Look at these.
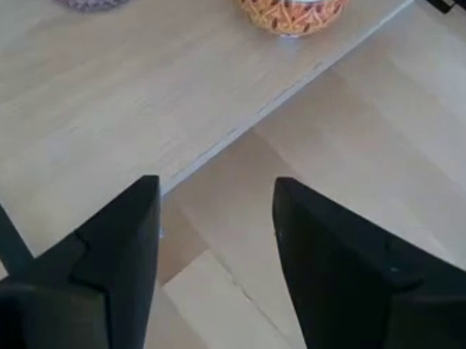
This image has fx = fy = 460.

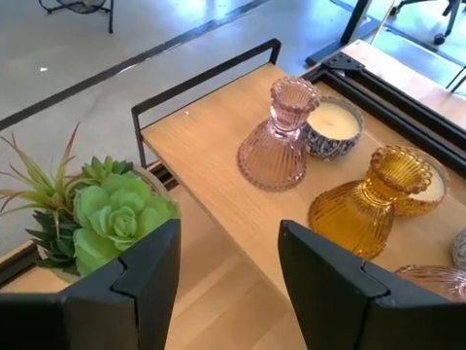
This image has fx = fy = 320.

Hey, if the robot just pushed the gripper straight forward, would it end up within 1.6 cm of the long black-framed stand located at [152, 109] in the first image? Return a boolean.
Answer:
False
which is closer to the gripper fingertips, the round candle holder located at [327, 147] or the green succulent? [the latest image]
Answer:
green succulent
